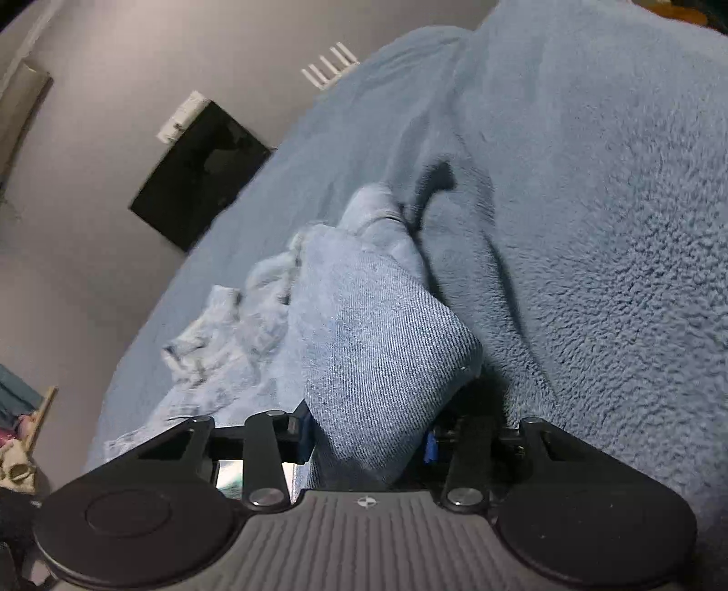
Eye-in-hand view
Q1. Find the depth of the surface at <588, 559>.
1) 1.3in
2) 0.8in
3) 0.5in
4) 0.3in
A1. 1

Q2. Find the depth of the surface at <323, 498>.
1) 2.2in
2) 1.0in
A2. 1

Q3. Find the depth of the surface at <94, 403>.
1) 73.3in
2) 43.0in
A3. 1

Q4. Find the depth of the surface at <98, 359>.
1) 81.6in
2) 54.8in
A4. 1

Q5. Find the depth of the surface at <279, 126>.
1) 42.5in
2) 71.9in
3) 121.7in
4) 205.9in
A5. 2

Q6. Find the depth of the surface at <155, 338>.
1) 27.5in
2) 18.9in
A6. 1

